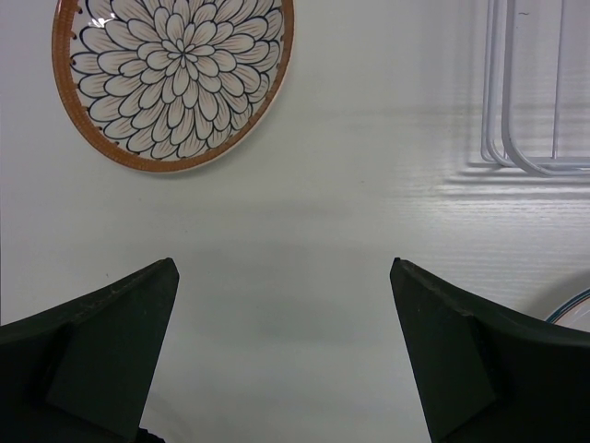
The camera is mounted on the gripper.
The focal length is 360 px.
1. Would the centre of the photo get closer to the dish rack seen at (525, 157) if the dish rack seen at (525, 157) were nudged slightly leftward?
yes
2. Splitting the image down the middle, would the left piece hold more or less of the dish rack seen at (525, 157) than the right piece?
less
